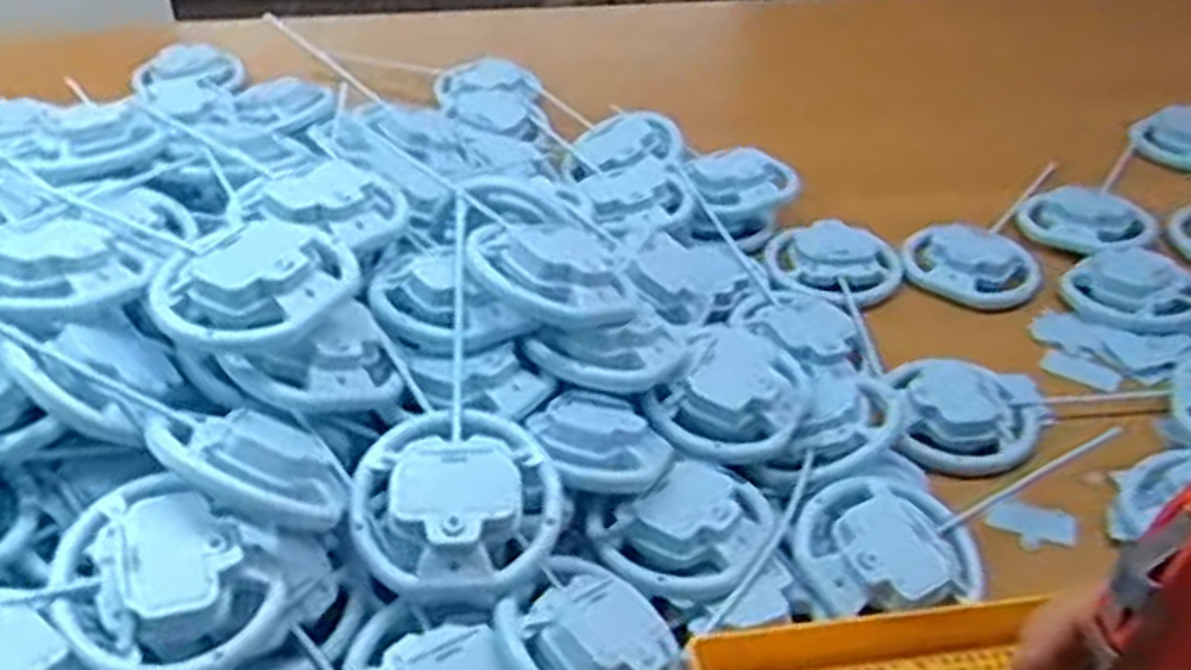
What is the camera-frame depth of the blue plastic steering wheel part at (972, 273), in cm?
92.6
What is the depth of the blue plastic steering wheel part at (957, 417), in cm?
77.1
